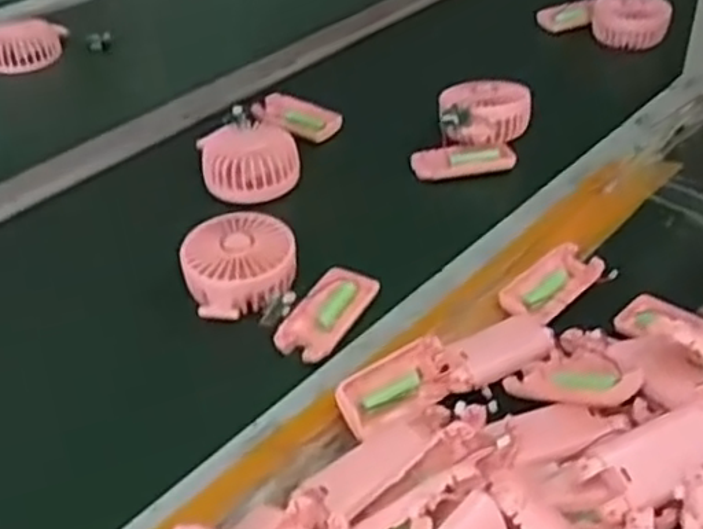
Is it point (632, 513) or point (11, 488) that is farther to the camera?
point (11, 488)

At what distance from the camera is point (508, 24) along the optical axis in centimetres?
104.7

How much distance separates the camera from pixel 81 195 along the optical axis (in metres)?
0.84

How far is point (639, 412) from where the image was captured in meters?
0.54

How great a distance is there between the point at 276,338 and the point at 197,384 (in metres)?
0.31

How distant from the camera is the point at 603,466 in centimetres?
46.6

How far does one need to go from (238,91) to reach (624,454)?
0.56 metres

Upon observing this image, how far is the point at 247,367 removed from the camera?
2.996 feet

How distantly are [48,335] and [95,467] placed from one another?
0.14m

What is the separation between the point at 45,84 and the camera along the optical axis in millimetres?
1155

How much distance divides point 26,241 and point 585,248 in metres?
0.53

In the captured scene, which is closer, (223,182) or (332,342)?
(332,342)

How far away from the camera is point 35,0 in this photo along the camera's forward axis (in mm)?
1122

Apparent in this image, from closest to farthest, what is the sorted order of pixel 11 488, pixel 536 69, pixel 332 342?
pixel 332 342
pixel 11 488
pixel 536 69

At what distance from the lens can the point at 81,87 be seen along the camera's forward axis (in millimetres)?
1187

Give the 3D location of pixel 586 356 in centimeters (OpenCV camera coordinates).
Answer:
(16.4, 6.4, 58.2)

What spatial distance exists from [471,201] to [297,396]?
51.0cm

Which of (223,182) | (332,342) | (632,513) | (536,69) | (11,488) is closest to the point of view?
(632,513)

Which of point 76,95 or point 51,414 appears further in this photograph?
point 76,95

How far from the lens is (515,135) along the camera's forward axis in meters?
0.80

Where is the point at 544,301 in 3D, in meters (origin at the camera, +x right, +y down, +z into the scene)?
(0.151, 0.029, 0.656)

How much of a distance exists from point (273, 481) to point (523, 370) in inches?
7.77

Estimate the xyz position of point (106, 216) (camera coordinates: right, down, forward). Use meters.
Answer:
(-0.247, -0.048, 0.856)
